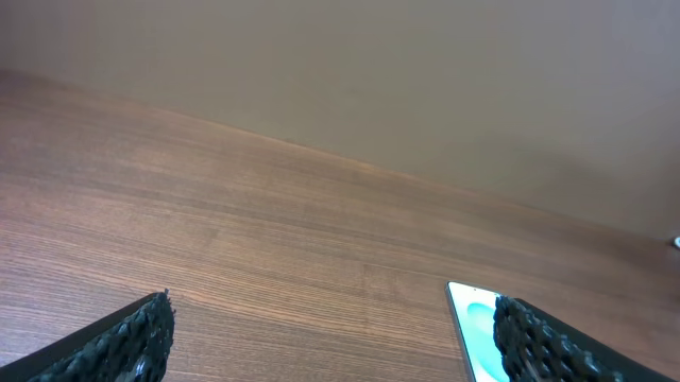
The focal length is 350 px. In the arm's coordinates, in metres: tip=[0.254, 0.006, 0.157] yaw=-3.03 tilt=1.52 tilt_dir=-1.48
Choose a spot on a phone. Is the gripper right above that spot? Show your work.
Phone: at (471, 298)
Going straight down, the gripper lands: below the image
Gap right in the image ≈ 0.199 m
Gap up in the image ≈ 0.207 m
Image right, in the arm's axes = (cos(yaw), sin(yaw)) = (cos(-3.03), sin(-3.03)) = (-0.994, -0.111)
Image up, in the arm's axes = (-sin(yaw), cos(yaw)) = (0.111, -0.994)
Move = gap right × image right + gap up × image up = 0.199 × (-0.994, -0.111) + 0.207 × (0.111, -0.994) = (-0.175, -0.228) m
Target = tip + move = (0.254, 0.006) + (-0.175, -0.228) = (0.079, -0.222) m
Distance to move = √((-0.175)² + (-0.228)²) = 0.287 m
Lined up (within 0.02 m)? 0.287 ≥ 0.02, so no
